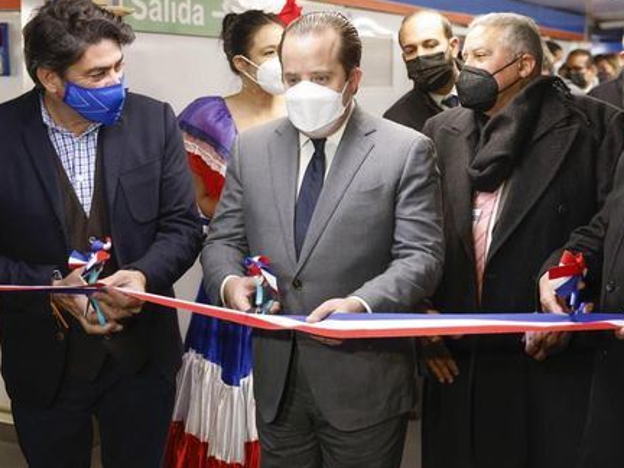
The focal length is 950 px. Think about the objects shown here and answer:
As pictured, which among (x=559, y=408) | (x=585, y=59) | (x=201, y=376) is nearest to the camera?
(x=559, y=408)

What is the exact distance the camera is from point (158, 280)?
2933 mm

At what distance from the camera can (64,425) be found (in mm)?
2930

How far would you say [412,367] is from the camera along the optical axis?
2657 mm

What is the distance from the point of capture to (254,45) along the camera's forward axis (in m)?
3.99

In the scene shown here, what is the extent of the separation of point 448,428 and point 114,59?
1605 millimetres

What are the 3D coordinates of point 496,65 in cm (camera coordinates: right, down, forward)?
(62, -57, 320)

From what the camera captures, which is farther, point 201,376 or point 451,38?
point 451,38

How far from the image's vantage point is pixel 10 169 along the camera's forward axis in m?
2.91

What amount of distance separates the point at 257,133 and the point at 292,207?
290mm

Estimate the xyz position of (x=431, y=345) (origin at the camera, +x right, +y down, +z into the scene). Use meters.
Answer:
(0.39, 0.37, 3.09)

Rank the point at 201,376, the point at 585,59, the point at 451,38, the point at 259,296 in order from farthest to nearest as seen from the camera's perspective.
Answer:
the point at 585,59
the point at 451,38
the point at 201,376
the point at 259,296

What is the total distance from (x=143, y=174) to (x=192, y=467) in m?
1.46

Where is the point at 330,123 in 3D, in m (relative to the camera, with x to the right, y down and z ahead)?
(0.05, -0.30, 2.60)

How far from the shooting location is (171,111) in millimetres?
3180

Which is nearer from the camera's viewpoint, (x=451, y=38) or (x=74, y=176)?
(x=74, y=176)

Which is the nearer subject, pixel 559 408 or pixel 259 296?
pixel 259 296

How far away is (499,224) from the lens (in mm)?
3038

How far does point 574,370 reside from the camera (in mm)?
3036

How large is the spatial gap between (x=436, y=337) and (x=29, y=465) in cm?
132

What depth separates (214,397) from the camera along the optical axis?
3799 mm

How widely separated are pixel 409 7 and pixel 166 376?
6.49 m

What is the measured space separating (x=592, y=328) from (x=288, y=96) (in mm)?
1018
